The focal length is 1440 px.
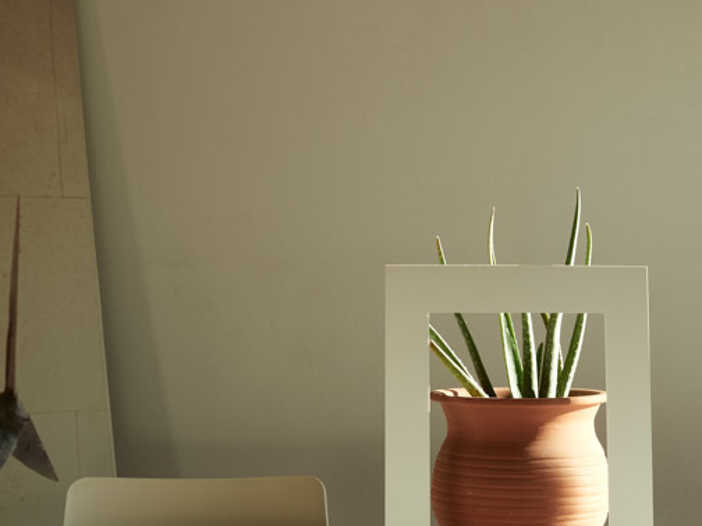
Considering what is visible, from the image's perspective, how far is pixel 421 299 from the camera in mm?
1861

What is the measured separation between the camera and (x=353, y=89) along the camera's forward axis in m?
3.21

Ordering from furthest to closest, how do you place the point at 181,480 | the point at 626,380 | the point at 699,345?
the point at 699,345 > the point at 181,480 > the point at 626,380

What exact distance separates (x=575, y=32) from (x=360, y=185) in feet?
1.91

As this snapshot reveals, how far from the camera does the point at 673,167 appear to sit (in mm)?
3098

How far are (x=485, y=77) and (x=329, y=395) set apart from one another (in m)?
0.79

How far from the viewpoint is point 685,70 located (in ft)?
10.1

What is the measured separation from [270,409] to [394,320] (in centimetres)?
143

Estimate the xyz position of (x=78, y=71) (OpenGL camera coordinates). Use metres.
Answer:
(-0.58, 0.41, -3.22)

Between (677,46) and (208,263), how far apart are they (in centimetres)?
114

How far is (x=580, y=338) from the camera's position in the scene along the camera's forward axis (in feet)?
6.55

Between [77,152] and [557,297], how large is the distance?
1.63 meters

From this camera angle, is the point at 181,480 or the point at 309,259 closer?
the point at 181,480

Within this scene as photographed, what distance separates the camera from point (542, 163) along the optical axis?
3.14m

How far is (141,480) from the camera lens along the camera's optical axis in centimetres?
261

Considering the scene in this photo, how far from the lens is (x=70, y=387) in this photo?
3.17 meters

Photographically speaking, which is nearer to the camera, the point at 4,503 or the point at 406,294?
the point at 406,294

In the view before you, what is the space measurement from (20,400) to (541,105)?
129 cm

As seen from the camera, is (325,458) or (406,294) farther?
(325,458)

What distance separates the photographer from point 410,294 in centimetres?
186

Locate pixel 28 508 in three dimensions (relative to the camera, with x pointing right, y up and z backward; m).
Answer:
(-0.68, -0.53, -3.17)

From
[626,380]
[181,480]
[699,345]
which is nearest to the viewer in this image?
[626,380]

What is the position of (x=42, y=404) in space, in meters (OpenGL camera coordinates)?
(-0.65, -0.30, -3.17)
